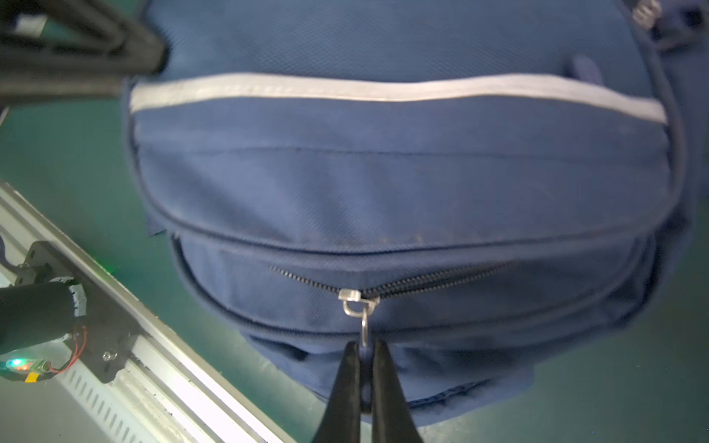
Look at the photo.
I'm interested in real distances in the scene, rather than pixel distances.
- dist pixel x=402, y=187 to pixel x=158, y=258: 335 millimetres
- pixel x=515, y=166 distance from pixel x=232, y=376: 312 millimetres
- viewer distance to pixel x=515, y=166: 89 millimetres
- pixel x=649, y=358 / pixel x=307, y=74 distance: 287 millimetres
